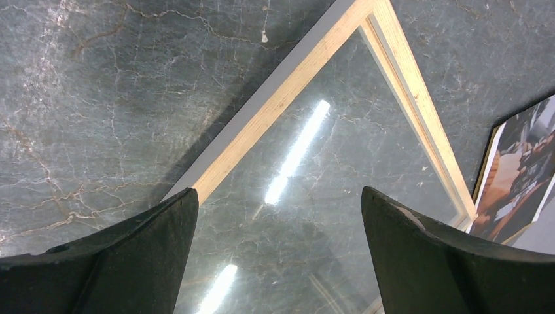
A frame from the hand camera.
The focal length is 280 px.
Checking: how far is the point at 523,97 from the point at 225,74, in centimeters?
It comes to 41.8 centimeters.

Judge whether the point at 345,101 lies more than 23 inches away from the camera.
No

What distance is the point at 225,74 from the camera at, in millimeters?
That's 185 millimeters.

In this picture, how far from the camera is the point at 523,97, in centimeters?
It's 38.3 centimeters away.

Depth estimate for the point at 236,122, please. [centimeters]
Its depth is about 19.5 centimeters.

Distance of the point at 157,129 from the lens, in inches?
That's 7.1 inches.

